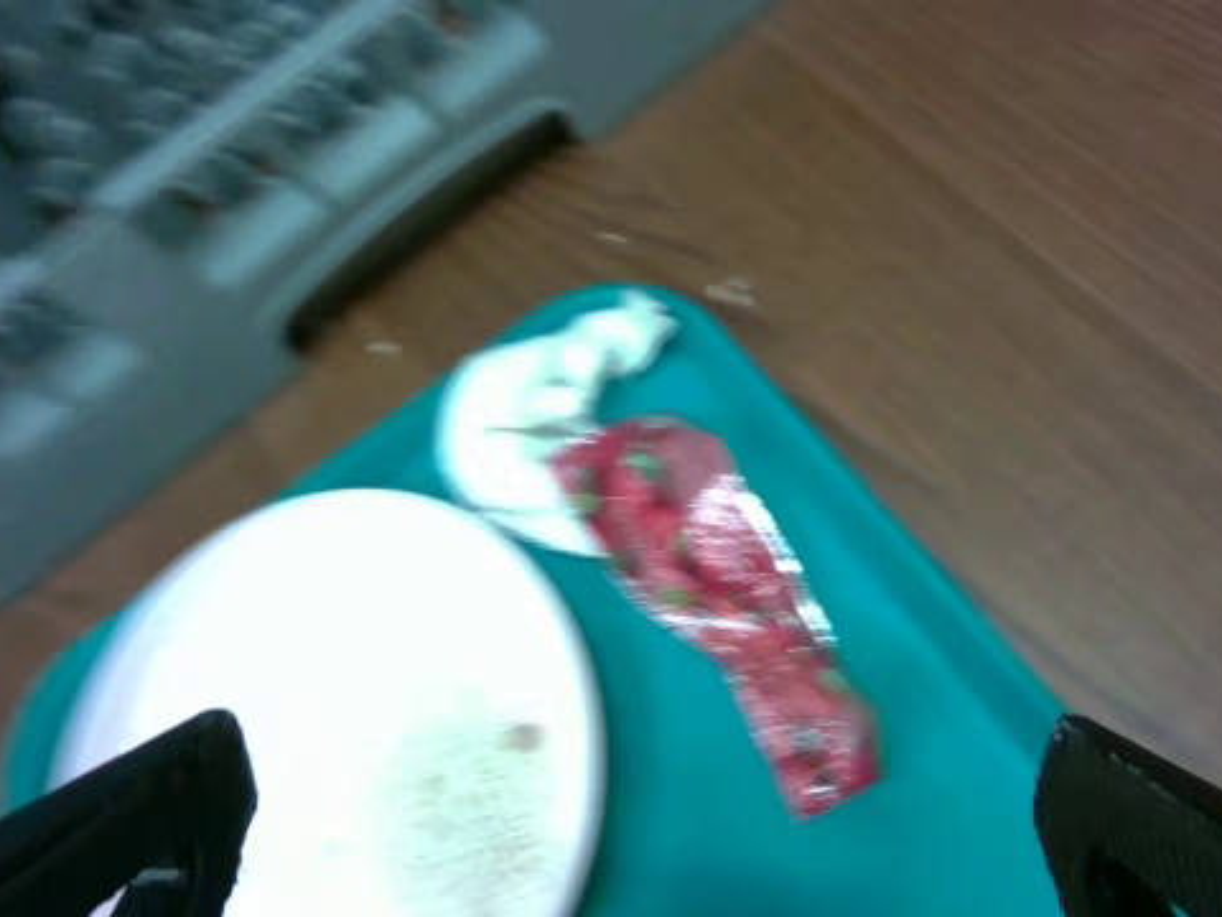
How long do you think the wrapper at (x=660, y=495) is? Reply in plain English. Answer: I'd guess 13.1 cm.
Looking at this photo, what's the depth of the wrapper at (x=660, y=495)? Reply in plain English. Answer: Looks like 26.7 cm.
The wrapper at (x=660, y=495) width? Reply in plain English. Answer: My estimate is 4.4 cm.
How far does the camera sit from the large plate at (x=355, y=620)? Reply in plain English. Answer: Roughly 29.6 cm.
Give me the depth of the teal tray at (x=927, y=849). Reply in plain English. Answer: Looks like 24.3 cm.
